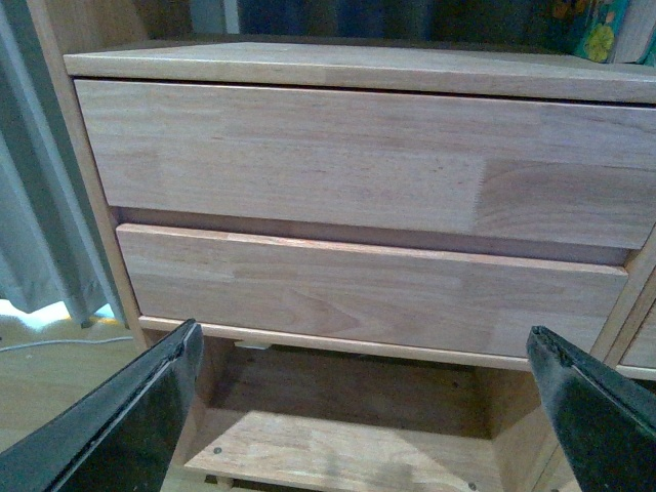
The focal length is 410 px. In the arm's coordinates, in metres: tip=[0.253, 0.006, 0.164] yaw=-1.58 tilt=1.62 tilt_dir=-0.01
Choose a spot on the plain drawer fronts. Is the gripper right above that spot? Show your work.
Plain drawer fronts: at (359, 163)
Spot straight below the gripper: below the picture
Offset right in the picture: about 0.021 m
Offset up in the picture: about 0.285 m
Picture right, in the arm's axes = (cos(yaw), sin(yaw)) = (cos(-1.58), sin(-1.58)) = (-0.009, -1.000)
Picture up, in the arm's axes = (-sin(yaw), cos(yaw)) = (1.000, -0.009)
Move = offset right * picture right + offset up * picture up = 0.021 * (-0.009, -1.000) + 0.285 * (1.000, -0.009) = (0.285, -0.024) m
Goal = tip + move = (0.253, 0.006) + (0.285, -0.024) = (0.538, -0.018) m
Distance to move = sqrt(0.285^2 + (-0.024)^2) = 0.286 m
Lined up (within 0.02 m)? 0.286 >= 0.02, so no
